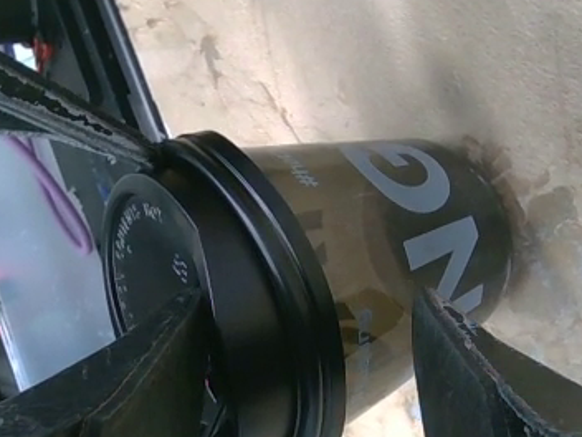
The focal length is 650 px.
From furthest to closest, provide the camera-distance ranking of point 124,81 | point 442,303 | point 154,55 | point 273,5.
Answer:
1. point 124,81
2. point 154,55
3. point 273,5
4. point 442,303

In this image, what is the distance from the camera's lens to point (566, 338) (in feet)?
0.620

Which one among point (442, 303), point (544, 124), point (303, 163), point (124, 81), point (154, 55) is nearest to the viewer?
point (442, 303)

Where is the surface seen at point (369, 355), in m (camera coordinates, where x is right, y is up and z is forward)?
(0.017, -0.030, 0.142)

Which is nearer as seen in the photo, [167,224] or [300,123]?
[167,224]

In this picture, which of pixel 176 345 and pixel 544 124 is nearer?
pixel 176 345

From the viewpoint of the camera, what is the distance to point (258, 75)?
0.284 m

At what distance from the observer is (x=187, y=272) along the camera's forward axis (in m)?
0.141

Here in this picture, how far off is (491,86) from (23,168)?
50.0cm

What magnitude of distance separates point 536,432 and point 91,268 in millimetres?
477

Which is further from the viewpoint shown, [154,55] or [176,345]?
[154,55]

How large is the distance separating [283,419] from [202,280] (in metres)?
0.032

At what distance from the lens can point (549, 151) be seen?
18.0cm

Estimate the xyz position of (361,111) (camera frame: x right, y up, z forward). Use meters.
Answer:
(0.026, 0.039, 0.238)

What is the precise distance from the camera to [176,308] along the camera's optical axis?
0.418 ft

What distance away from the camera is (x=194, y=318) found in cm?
12.6

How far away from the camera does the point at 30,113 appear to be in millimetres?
137

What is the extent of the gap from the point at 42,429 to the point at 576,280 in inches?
6.11

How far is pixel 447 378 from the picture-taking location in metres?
0.107

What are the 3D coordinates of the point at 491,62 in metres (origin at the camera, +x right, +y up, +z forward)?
(0.059, 0.046, 0.188)

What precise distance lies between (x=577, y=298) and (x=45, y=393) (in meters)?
0.149

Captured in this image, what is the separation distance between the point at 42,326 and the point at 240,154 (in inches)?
23.11

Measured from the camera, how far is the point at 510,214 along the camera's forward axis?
0.195m
